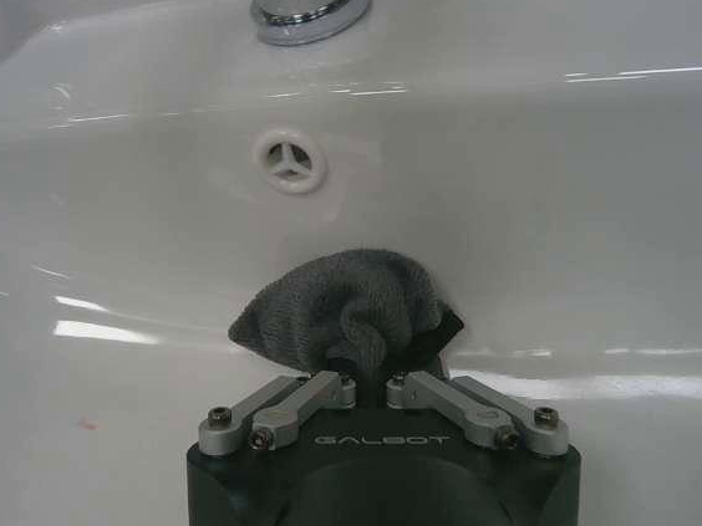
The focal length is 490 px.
Input: Is the surface at (x=416, y=137) at less than 30 cm from the camera?
Output: yes
Input: Is the surface at (x=113, y=141) at less than 40 cm from the camera?
Output: yes
Input: Is the surface at (x=26, y=317) at less than 51 cm from the camera?
Output: yes
Input: Is the surface at (x=196, y=261) at less than 10 cm from the camera?
Output: no
Input: Is the surface at (x=136, y=507) at less than 9 cm from the camera?
Output: no
Input: Is the surface at (x=171, y=480) at less than 10 cm from the camera?
Output: no
